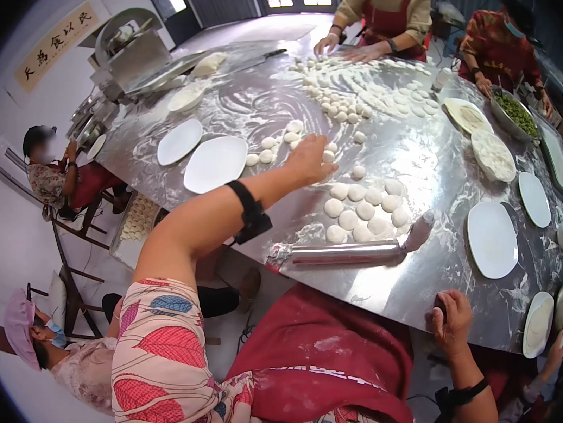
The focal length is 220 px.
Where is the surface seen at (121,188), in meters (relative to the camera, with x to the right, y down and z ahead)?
(-1.154, -0.177, 1.237)

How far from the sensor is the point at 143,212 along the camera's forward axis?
37.29 inches

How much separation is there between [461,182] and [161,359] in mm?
636

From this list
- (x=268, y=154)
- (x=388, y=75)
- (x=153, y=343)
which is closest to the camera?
(x=153, y=343)

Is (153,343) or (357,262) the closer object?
(153,343)

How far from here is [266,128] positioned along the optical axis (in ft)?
1.89

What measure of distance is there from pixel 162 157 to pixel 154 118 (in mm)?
340

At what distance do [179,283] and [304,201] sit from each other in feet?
1.08

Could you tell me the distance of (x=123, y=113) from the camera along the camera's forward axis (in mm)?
857

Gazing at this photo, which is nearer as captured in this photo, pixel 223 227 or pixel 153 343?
pixel 153 343

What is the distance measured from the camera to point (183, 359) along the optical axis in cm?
13.2

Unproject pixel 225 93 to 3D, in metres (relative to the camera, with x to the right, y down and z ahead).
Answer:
(-0.213, -0.444, 0.704)

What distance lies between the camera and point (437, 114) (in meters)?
0.49

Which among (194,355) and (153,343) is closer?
(153,343)

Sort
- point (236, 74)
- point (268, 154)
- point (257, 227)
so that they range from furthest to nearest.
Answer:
point (236, 74)
point (268, 154)
point (257, 227)

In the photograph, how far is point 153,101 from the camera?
2.832 feet

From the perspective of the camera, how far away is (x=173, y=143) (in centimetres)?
61.1

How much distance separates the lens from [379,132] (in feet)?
1.62

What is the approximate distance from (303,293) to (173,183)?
0.47m

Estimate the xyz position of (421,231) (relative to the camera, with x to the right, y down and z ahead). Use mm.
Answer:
(221, 31, 288)

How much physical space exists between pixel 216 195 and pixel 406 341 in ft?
1.59

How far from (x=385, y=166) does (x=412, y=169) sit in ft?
0.22

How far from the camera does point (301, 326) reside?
1.288ft
